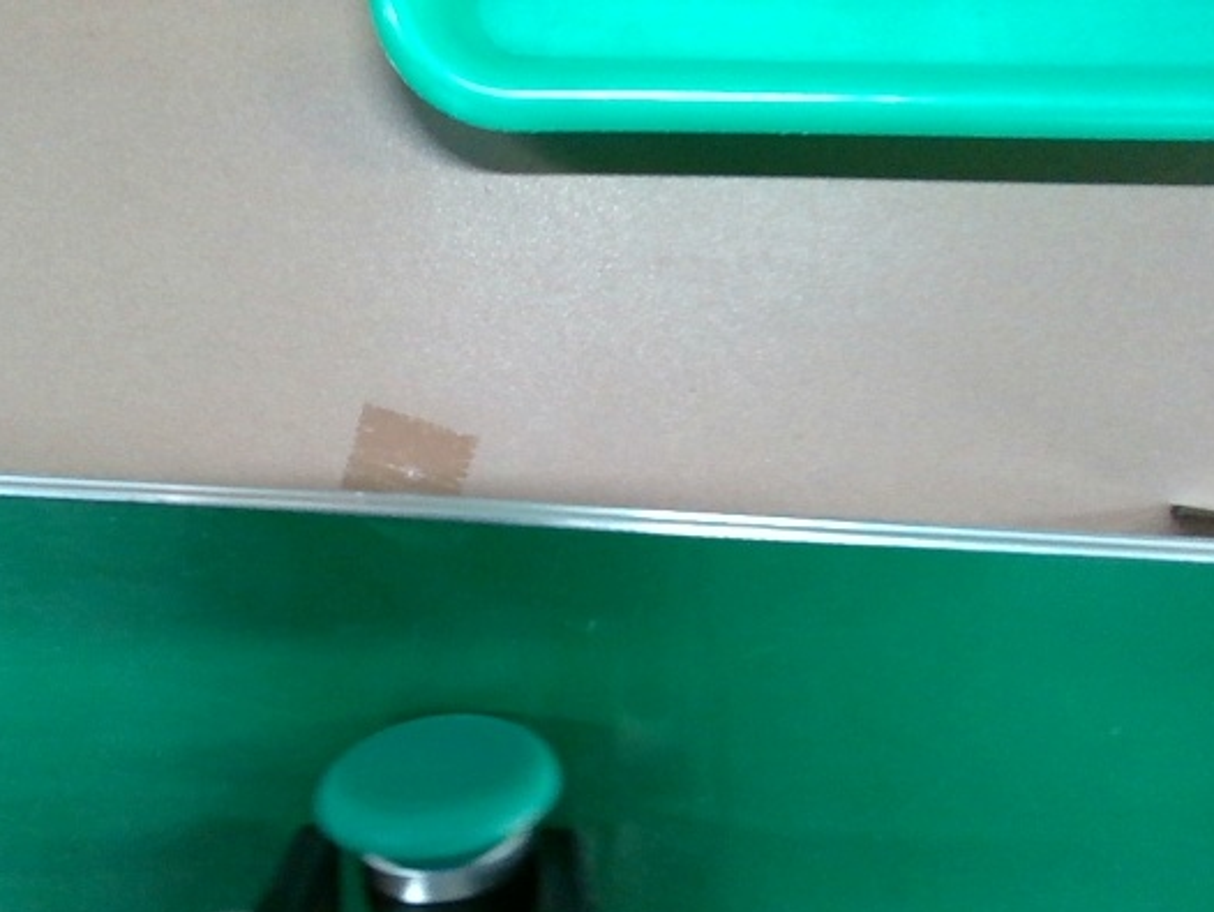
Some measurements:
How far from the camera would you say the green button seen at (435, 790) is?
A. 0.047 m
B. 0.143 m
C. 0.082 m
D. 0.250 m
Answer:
B.
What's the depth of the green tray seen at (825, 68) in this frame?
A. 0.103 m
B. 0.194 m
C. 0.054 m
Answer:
B.
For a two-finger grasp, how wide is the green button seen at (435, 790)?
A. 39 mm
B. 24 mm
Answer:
A.
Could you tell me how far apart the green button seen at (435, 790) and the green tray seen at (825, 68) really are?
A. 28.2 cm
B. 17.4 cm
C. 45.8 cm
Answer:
B.
